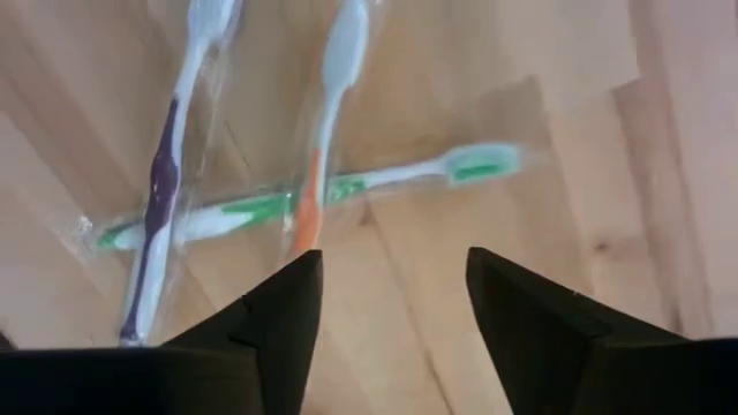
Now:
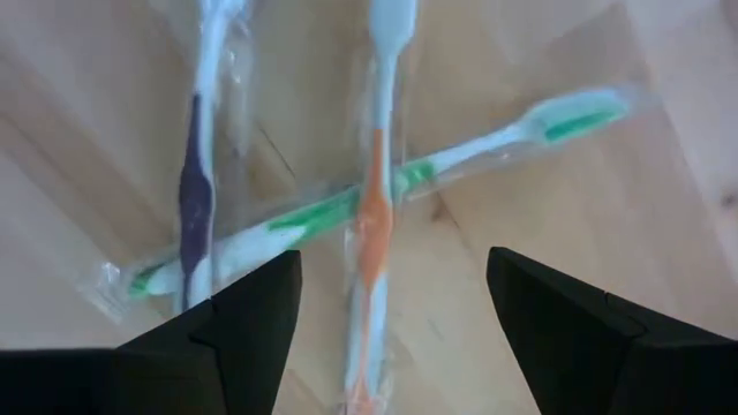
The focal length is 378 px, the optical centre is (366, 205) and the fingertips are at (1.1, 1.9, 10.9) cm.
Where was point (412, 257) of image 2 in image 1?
[338, 252]
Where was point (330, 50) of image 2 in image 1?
[290, 79]
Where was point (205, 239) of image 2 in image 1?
[167, 212]
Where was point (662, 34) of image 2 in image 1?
[568, 108]
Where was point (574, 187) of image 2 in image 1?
[476, 218]
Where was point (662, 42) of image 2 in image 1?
[564, 115]
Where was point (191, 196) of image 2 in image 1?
[161, 176]
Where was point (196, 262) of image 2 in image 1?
[157, 229]
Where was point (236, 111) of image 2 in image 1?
[208, 115]
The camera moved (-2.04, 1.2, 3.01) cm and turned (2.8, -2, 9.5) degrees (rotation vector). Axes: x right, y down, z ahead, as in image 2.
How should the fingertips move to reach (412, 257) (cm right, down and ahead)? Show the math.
Match in image 1: (338, 252)
Lens distortion: small
With the camera's turn undone = (338, 252) rotated by (-2.8, 2, -9.5) degrees = (361, 274)
Disparity in x = 361 - 412 = -51 px
Pixels from centre = 361 - 366 = -5 px
Depth = (focal length * move right - pixels from centre * move ahead) / disparity = (378 * (-2.04) - (-5) * 3.01) / (-51) = (-771.12 - (-15.05)) / (-51) = -756.07 / (-51) = 14.8 cm
Right of the camera = (x - centre x) * depth / focal length = (412 - 366) * 14.8 / 378 = 1.8 cm
Down from the camera = (y - centre y) * depth / focal length = (257 - 205) * 14.8 / 378 = 2.0 cm
Offset = (right, down, depth) - fingertips = (1.8, 2.0, 14.8) - (1.1, 1.9, 10.9) = (0.7, 0.1, 3.9) cm
Between the fingers? no
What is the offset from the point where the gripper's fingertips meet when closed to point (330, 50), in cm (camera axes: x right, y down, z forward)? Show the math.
Match in image 1: (290, 79)
Lens distortion: small
With the camera's turn undone = (290, 79) rotated by (-2.8, 2, -9.5) degrees = (287, 113)
Disparity in y = 113 - 50 = 63 px
Pixels from centre = 113 - 205 = -92 px
Depth = (focal length * move down - pixels from centre * move ahead) / disparity = (378 * 1.2 - (-92) * 3.01) / 63 = (453.6 - (-276.92)) / 63 = 730.52 / 63 = 11.6 cm
Right of the camera = (x - centre x) * depth / focal length = (330 - 366) * 11.6 / 378 = -1.1 cm
Down from the camera = (y - centre y) * depth / focal length = (50 - 205) * 11.6 / 378 = -4.8 cm
Offset = (right, down, depth) - fingertips = (-1.1, -4.8, 11.6) - (1.1, 1.9, 10.9) = (-2.2, -6.7, 0.7) cm
Between the fingers? no
